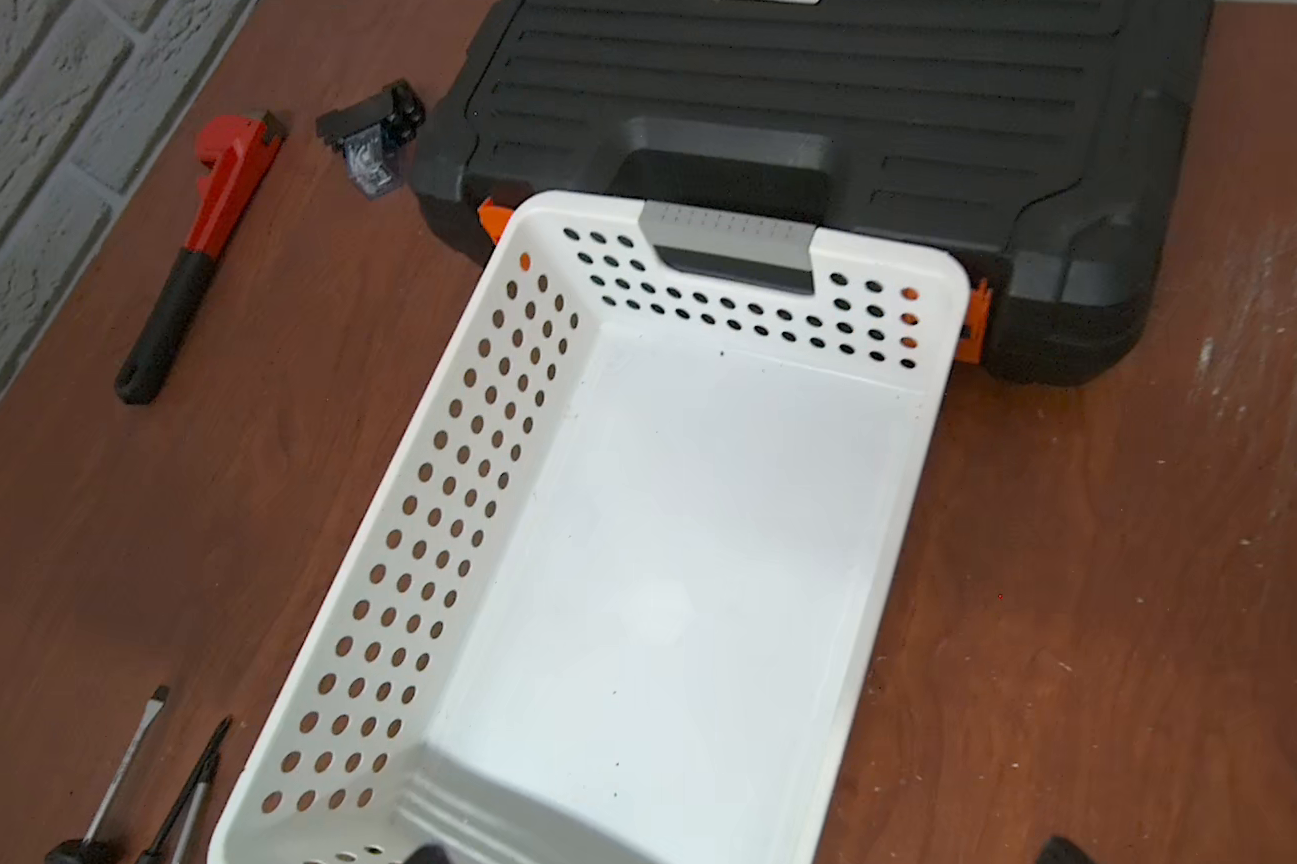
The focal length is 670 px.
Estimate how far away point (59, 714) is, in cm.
39.7
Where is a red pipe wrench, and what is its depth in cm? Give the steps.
Location: (220, 210)
Edges: (116, 395), (254, 114)
Size in the image = √((254 − 116)² + (395 − 114)²) = 313 px
Actual size ≈ 21.8 cm
Distance = focal length × actual size ÷ size in the image = 670 × 21.8 ÷ 313 = 46.7 cm
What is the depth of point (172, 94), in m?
0.616
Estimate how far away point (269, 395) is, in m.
0.439
